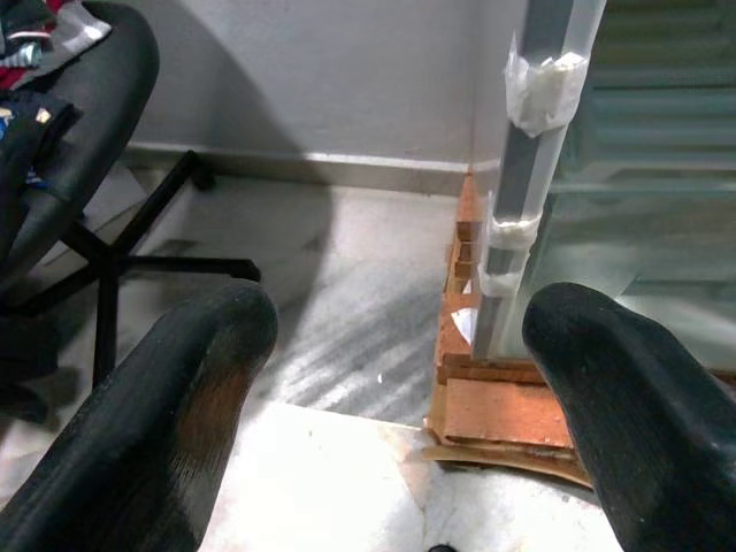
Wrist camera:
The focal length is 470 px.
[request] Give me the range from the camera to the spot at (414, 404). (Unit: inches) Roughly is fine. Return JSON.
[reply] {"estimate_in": 32}
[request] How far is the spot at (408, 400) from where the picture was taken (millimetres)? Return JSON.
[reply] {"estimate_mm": 818}
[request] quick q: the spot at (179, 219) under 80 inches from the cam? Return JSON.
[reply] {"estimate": true}
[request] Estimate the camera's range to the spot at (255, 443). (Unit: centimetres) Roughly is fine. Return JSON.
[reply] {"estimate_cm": 82}
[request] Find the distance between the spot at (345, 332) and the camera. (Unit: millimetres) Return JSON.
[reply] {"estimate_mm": 889}
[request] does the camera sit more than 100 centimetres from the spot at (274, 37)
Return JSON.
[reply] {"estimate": false}
